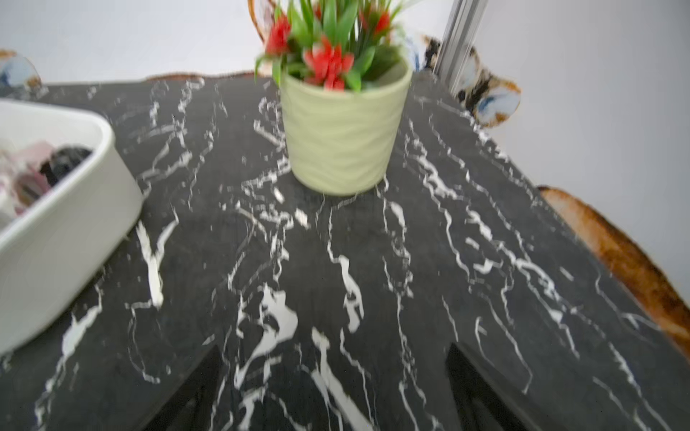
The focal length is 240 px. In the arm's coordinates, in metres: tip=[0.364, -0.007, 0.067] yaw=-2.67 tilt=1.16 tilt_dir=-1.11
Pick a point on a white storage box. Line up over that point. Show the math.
White storage box: pixel (58, 243)
Going straight down, the gripper lands at: (334, 382)
Error right in the image ≈ -0.167 m
Error up in the image ≈ 0.058 m
Image right, in the arm's axes = (cos(yaw), sin(yaw)) = (cos(-2.67), sin(-2.67)) = (-0.891, -0.454)
Image up, in the arm's axes = (-sin(yaw), cos(yaw)) = (0.454, -0.891)
Move = error right × image right + error up × image up = -0.167 × (-0.891, -0.454) + 0.058 × (0.454, -0.891) = (0.175, 0.024) m
Target = tip + move = (0.364, -0.007) + (0.175, 0.024) = (0.539, 0.017) m
Distance to move = √(0.175² + 0.024²) = 0.177 m
Already lined up (within 0.02 m)? 0.177 ≥ 0.02, so no
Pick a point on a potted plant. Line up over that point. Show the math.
Potted plant: pixel (341, 70)
Going straight down, the gripper lands at: (334, 382)
Error right in the image ≈ 0.001 m
Error up in the image ≈ 0.145 m
Image right, in the arm's axes = (cos(yaw), sin(yaw)) = (cos(-2.67), sin(-2.67)) = (-0.891, -0.454)
Image up, in the arm's axes = (-sin(yaw), cos(yaw)) = (0.454, -0.891)
Move = error right × image right + error up × image up = 0.001 × (-0.891, -0.454) + 0.145 × (0.454, -0.891) = (0.065, -0.130) m
Target = tip + move = (0.364, -0.007) + (0.065, -0.130) = (0.429, -0.137) m
Distance to move = √(0.065² + (-0.130)²) = 0.145 m
Already lined up (within 0.02 m)? 0.145 ≥ 0.02, so no
